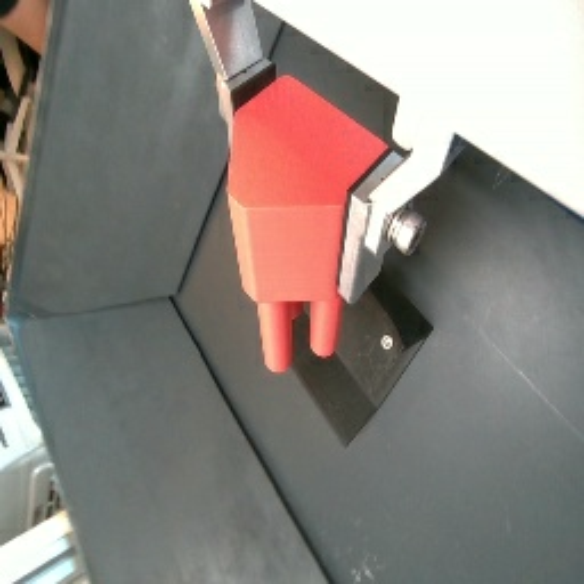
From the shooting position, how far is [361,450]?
0.350 metres

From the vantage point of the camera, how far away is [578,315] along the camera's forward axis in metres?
0.246

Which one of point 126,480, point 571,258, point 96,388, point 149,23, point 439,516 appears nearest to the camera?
point 571,258

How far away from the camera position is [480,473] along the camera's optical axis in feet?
0.943

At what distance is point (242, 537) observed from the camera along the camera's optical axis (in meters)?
0.392

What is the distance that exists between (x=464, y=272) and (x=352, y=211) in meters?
0.223

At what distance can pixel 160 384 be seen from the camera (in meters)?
0.467

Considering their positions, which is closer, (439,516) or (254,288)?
(254,288)

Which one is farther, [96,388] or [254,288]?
[96,388]

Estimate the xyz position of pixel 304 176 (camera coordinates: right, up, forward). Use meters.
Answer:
(0.006, 0.027, 0.112)

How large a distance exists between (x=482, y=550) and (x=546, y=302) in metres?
0.160

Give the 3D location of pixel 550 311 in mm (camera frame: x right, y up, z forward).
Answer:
(192, -11, 254)

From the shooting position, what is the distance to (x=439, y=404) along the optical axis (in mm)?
304

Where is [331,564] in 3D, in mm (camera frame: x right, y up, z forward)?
(50, -219, 378)

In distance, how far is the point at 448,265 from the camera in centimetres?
29.4

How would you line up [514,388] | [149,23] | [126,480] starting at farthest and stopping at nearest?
1. [126,480]
2. [149,23]
3. [514,388]

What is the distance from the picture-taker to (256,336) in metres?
0.425

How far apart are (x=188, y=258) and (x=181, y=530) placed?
0.823ft

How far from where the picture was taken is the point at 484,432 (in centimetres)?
28.4

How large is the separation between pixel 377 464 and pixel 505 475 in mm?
107

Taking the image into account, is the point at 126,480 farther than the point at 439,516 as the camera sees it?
Yes

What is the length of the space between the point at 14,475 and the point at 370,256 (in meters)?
1.019

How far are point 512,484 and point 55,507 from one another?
1.069m
